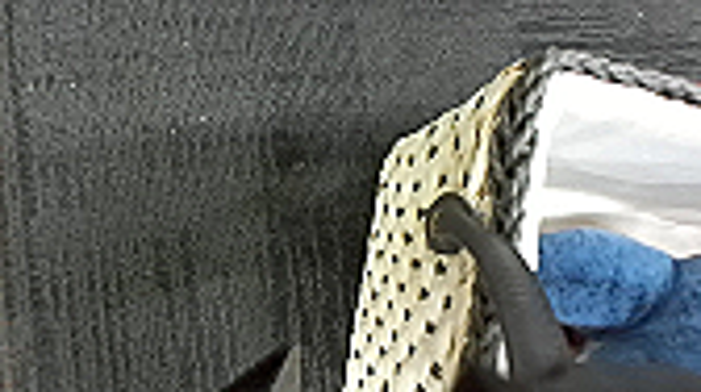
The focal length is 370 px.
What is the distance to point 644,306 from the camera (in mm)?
175

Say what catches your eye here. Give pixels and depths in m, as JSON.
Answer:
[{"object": "basket", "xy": [419, 306], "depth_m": 0.195}]

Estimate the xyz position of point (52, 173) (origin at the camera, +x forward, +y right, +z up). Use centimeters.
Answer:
(26.0, -20.5, 2.3)

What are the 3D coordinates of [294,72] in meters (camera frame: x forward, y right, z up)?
(0.310, -0.043, 0.111)

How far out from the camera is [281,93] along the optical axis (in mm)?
305

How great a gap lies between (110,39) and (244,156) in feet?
0.424

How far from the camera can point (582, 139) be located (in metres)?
0.195

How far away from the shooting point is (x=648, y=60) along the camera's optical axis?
40.9 centimetres

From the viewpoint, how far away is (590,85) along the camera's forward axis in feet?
0.492

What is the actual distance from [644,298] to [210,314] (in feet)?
0.874

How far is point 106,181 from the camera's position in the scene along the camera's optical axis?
0.880 ft

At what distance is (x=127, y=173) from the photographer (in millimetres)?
272

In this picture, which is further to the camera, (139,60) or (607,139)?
(139,60)

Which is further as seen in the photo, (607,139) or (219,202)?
(219,202)

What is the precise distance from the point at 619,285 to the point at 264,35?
29.5 centimetres

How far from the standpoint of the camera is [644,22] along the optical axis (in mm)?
411

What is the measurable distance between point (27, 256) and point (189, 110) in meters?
0.149

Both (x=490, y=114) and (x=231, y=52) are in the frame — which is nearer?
(x=490, y=114)
